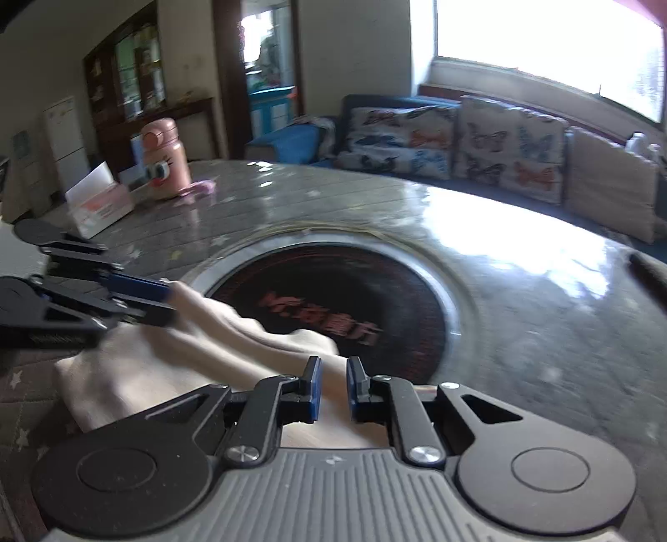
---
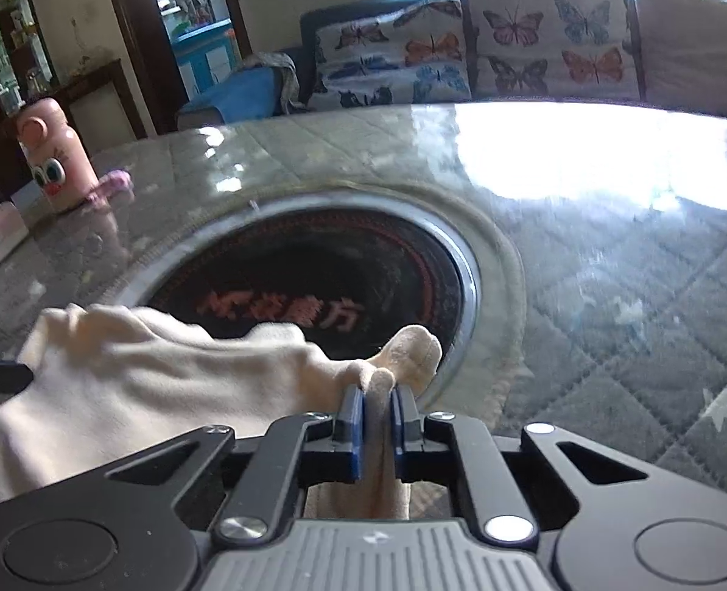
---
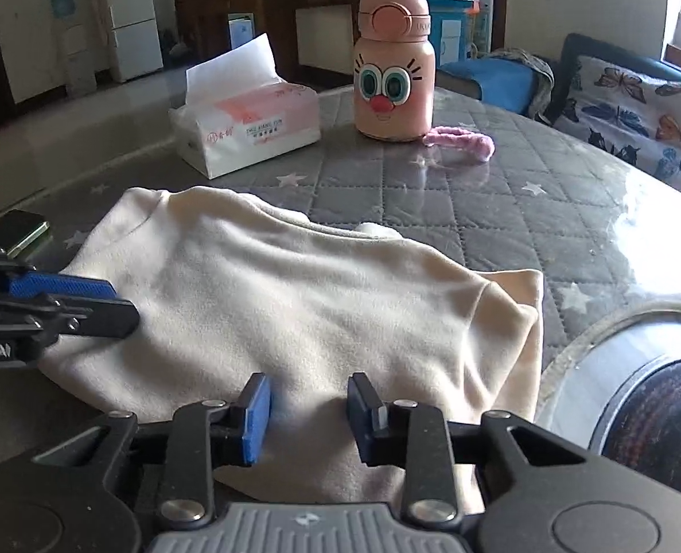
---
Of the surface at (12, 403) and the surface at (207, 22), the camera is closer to the surface at (12, 403).
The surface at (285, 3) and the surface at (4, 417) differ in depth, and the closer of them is the surface at (4, 417).
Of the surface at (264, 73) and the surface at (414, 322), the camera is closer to the surface at (414, 322).
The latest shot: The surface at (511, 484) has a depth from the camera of 0.06 m.
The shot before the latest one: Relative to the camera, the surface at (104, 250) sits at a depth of 0.39 m.
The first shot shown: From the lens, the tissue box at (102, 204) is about 0.42 m away.
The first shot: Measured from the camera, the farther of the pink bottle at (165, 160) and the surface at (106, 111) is the surface at (106, 111).
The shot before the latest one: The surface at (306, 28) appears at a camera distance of 1.70 m.
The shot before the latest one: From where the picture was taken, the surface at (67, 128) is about 0.48 m away.
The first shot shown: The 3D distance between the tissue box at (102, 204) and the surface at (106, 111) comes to 4.48 m.
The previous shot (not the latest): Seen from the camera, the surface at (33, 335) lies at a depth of 0.25 m.
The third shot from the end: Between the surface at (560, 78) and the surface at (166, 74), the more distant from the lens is the surface at (166, 74).
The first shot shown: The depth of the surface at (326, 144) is 1.61 m.
